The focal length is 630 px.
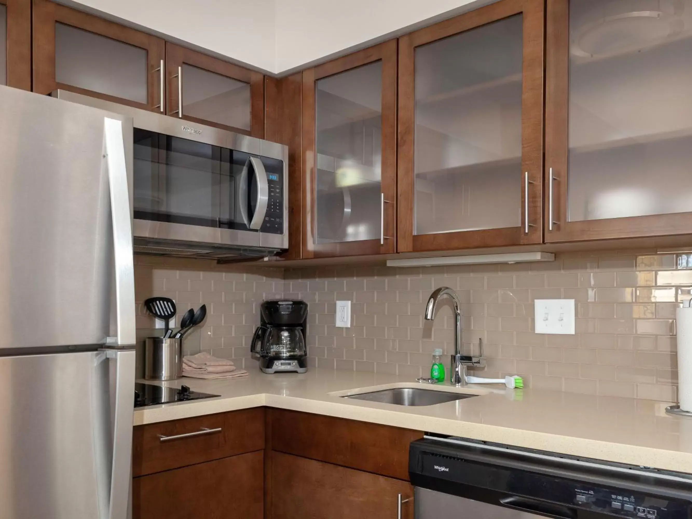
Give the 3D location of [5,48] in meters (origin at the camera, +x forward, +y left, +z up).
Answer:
(1.84, 1.00, 0.62)

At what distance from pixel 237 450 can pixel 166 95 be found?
1.26 metres

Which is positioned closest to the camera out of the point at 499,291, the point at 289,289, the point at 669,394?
the point at 669,394

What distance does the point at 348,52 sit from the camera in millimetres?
2385

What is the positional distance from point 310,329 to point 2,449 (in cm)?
169

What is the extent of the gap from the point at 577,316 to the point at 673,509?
91 cm

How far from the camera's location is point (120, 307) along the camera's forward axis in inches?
60.3

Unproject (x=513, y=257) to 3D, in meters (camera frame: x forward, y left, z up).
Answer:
(2.15, -0.58, 0.01)

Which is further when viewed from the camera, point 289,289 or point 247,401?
point 289,289

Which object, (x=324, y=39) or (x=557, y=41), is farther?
(x=324, y=39)

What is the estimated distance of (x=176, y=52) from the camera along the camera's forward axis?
7.49ft

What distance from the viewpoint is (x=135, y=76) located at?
217 centimetres

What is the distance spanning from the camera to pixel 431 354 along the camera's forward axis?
8.14ft

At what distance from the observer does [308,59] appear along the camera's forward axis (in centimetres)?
250

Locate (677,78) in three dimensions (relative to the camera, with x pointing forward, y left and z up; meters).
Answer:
(1.66, -0.88, 0.48)

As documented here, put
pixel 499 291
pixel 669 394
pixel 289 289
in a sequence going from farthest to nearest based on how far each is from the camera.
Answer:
pixel 289 289 → pixel 499 291 → pixel 669 394

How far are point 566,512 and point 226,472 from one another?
1064 millimetres

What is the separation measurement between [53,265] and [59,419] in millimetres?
355

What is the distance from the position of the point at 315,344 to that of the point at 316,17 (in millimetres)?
1422

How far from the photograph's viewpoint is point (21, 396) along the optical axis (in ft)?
4.54

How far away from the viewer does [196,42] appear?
231cm

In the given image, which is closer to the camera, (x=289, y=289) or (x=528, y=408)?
(x=528, y=408)

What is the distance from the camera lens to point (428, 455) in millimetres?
1641
